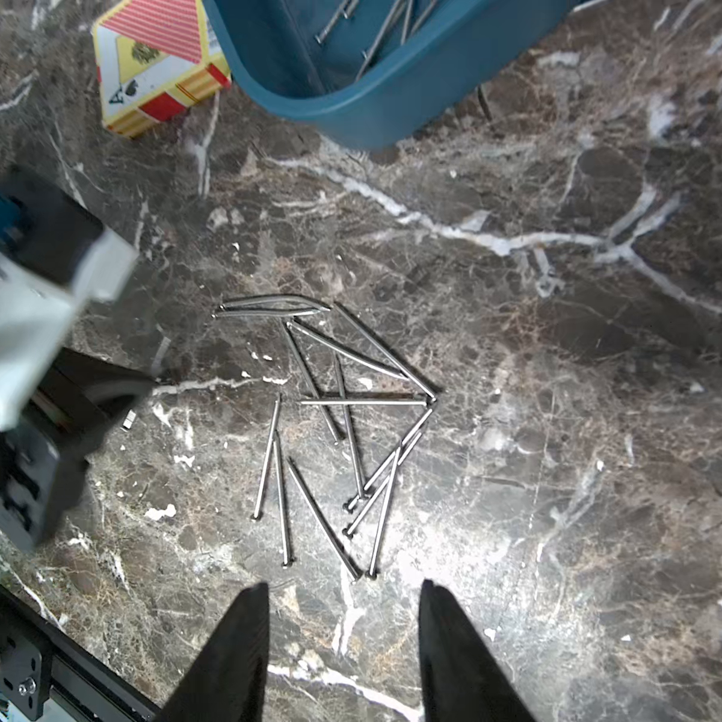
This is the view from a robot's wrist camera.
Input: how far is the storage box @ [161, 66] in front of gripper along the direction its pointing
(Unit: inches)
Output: Approximately 9.1 in.
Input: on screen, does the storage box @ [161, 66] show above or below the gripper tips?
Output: Above.
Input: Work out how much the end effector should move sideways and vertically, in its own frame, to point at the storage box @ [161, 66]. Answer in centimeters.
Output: Left by 10.9 cm / up by 13.2 cm.
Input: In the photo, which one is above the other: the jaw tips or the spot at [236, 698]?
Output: The jaw tips.
